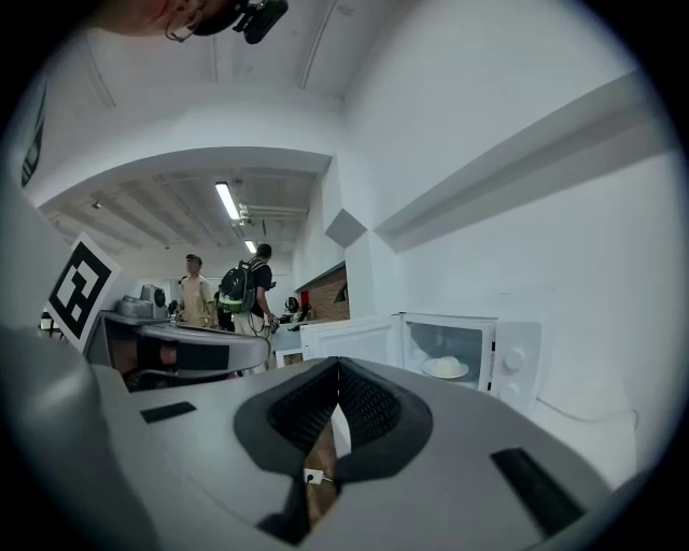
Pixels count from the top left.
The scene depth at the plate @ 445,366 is 426 millimetres.
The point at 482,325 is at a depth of 306 millimetres.
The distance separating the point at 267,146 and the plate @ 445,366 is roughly 1555 millimetres.
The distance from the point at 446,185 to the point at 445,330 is 616 millimetres.
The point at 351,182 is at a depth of 1006 millimetres.
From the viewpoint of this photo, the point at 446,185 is 540 millimetres away.
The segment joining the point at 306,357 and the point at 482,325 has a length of 481 millimetres.
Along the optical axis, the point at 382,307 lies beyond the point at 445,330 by 298 millimetres.
